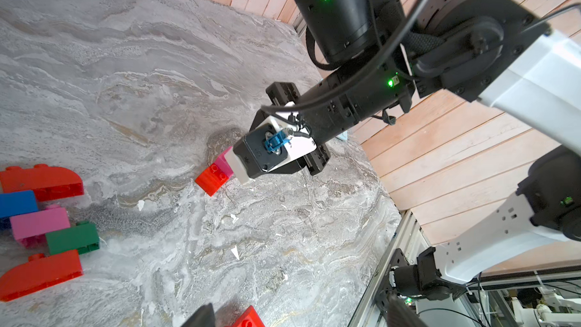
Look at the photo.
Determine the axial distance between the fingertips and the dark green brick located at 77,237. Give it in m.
approx. 0.093 meters
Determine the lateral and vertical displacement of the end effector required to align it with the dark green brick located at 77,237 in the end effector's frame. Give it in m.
left by 0.202 meters and down by 0.036 meters
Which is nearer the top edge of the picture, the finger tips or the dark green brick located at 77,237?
the dark green brick located at 77,237
